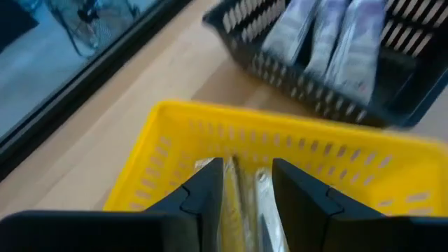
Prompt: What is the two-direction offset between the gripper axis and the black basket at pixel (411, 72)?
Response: The in-plane displacement from the gripper axis to the black basket at pixel (411, 72) amounts to 5.3 inches right and 1.4 inches up.

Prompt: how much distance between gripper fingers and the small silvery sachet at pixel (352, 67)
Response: Around 4.4 inches to the small silvery sachet at pixel (352, 67).

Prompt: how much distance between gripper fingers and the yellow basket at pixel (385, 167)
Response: Around 2.9 inches to the yellow basket at pixel (385, 167).

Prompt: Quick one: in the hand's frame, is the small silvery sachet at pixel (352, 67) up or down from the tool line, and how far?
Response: For the arm to point straight at the small silvery sachet at pixel (352, 67), its up/down shift in the end effector's frame is 1.6 inches up.

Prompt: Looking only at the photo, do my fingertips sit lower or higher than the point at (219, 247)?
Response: The fingertips are higher in the photo.

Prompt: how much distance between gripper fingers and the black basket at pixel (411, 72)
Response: Around 6.4 inches to the black basket at pixel (411, 72).

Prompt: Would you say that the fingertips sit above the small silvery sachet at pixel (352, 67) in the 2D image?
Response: No.

